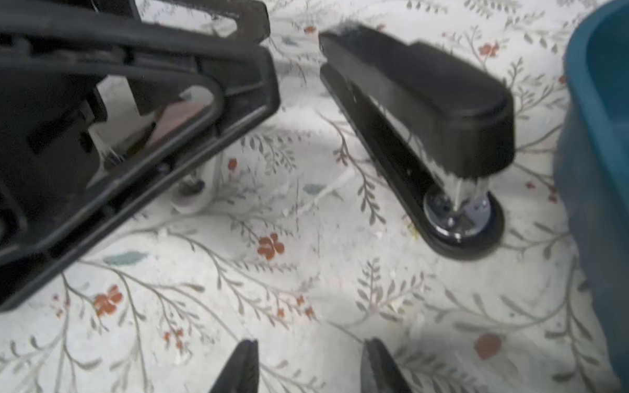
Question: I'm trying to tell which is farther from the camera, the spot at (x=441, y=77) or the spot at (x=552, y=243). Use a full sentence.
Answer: Ranking the spot at (x=441, y=77) and the spot at (x=552, y=243) by depth, the farther comes out as the spot at (x=552, y=243).

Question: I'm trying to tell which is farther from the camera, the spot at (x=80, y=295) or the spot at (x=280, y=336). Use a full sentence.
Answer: Ranking the spot at (x=80, y=295) and the spot at (x=280, y=336) by depth, the farther comes out as the spot at (x=80, y=295).

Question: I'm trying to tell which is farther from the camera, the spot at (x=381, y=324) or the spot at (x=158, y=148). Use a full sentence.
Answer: Ranking the spot at (x=381, y=324) and the spot at (x=158, y=148) by depth, the farther comes out as the spot at (x=381, y=324).

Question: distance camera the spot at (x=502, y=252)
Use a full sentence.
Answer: Along the camera's viewing axis, the spot at (x=502, y=252) is 0.157m out.

